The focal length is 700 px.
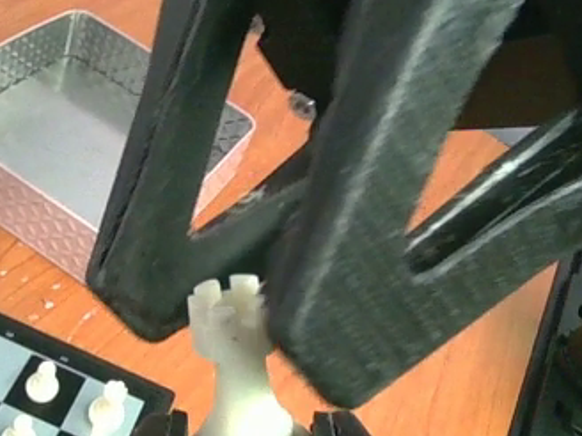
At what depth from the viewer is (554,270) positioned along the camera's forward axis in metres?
0.611

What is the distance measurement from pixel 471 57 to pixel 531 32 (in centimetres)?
5.2

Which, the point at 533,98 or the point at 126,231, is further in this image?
the point at 533,98

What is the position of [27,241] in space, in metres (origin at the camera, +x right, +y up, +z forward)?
(-0.162, -0.015, 0.417)

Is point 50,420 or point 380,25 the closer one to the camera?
point 380,25

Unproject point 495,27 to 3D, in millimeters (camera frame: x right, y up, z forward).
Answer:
(20, 19, 70)

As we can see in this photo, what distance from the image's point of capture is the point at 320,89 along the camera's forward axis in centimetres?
13.5

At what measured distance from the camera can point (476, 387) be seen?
0.485m

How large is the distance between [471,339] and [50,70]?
1.240ft

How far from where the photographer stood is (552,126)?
10.0 centimetres

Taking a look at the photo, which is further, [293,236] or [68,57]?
[68,57]

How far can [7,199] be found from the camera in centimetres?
40.0

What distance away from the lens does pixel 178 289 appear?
0.323 ft

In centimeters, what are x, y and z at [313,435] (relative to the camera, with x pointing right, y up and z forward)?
(0.3, -2.7, 8.8)

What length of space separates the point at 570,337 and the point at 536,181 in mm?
479

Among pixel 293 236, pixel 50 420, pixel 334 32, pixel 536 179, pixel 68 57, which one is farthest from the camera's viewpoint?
pixel 68 57

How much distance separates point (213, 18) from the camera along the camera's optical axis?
0.331 feet

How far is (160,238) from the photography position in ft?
0.314

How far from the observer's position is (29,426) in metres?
0.326

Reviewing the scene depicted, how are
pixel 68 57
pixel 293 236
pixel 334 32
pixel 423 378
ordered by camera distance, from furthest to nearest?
pixel 68 57, pixel 423 378, pixel 334 32, pixel 293 236

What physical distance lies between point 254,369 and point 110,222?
2.9 cm

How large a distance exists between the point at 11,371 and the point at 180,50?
29.5cm

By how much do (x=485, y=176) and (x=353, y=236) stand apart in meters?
0.033
